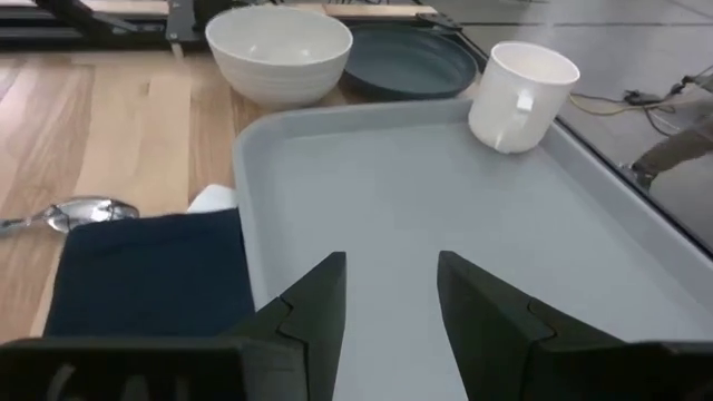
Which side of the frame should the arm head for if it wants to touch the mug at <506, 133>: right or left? right
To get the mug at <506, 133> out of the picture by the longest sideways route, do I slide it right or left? left
